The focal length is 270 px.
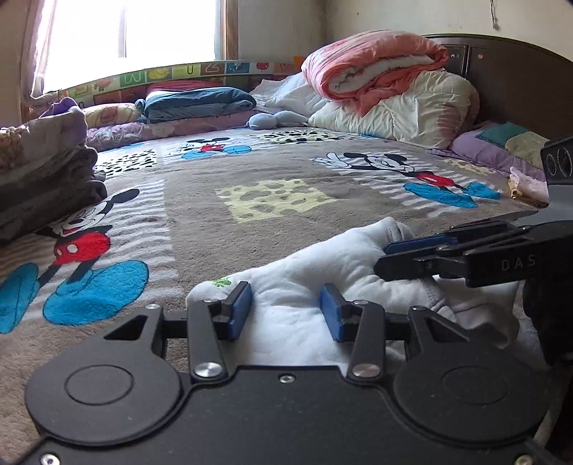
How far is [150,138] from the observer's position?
103.5 cm

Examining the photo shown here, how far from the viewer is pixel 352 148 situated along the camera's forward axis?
26.72 inches

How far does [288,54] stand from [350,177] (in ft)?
5.605

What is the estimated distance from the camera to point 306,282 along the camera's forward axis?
15.7 cm

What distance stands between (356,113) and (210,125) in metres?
0.666

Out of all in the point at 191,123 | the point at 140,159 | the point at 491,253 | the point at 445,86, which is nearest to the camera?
the point at 491,253

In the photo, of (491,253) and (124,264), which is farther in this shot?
(124,264)

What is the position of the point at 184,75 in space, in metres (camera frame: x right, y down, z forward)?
(-0.650, -0.975, 1.387)

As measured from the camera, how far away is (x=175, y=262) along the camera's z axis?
23.0 cm

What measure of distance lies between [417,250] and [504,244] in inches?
2.35

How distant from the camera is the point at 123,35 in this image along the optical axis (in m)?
1.143

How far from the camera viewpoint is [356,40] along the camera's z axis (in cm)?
89.5

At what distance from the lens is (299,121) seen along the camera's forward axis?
1.121m

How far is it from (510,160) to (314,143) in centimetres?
60.6

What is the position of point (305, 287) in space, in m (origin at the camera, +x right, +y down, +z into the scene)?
(0.010, 0.034, 0.155)

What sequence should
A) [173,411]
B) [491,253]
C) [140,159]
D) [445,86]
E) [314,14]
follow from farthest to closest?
1. [314,14]
2. [445,86]
3. [140,159]
4. [491,253]
5. [173,411]

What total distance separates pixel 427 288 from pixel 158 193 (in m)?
0.402

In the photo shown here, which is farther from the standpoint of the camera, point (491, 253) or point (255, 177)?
point (255, 177)

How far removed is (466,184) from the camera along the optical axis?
449 mm

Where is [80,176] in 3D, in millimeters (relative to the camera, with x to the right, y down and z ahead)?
(-372, -97, 364)

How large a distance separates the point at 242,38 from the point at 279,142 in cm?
132.8

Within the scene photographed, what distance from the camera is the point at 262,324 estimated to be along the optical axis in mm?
128

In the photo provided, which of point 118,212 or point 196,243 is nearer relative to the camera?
point 196,243
